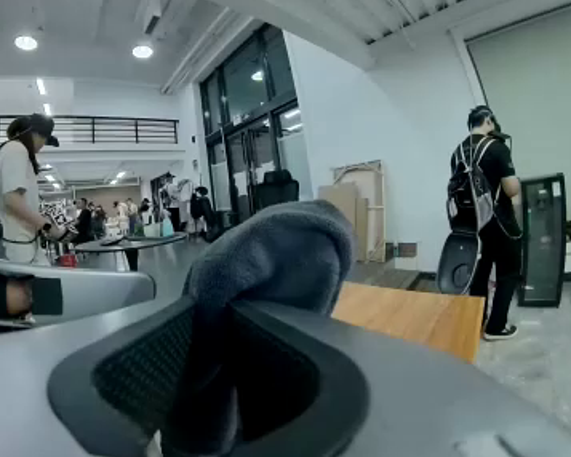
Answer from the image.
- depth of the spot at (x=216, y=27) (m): 4.24
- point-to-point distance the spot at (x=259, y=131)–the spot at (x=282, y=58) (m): 1.68
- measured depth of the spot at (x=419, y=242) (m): 3.07
